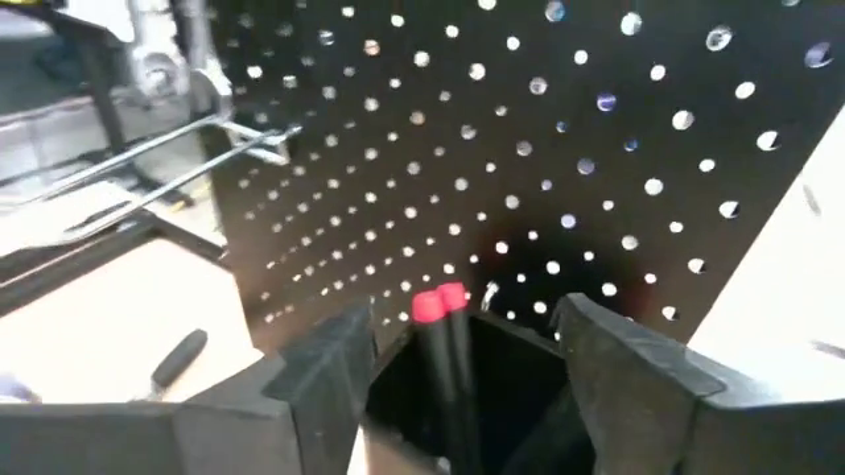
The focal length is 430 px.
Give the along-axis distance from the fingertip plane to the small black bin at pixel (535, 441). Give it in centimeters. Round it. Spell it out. five centimetres
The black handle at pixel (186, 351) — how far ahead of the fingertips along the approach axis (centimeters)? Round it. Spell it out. twenty-four centimetres
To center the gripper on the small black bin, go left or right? right
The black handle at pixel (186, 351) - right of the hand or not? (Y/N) N
